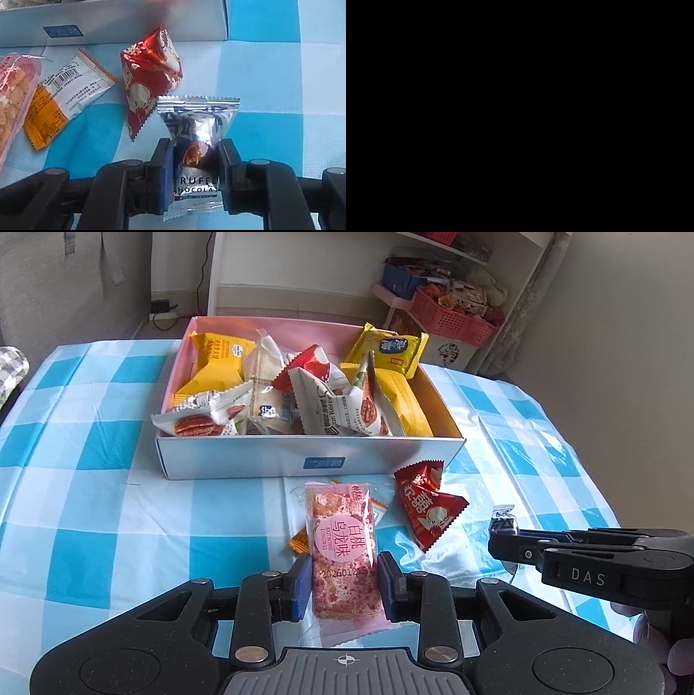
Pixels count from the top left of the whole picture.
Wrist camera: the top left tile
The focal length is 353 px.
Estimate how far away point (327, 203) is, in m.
0.082
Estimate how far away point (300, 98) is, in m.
0.214
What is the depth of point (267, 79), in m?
0.226
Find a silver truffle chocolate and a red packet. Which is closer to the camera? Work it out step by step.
Silver truffle chocolate: at (197, 147), depth: about 13.7 cm
Red packet: at (151, 78), depth: about 19.9 cm
Compare the depths: 13.7 < 19.9
Closer: silver truffle chocolate
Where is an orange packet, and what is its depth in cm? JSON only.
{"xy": [65, 97], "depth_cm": 23.4}
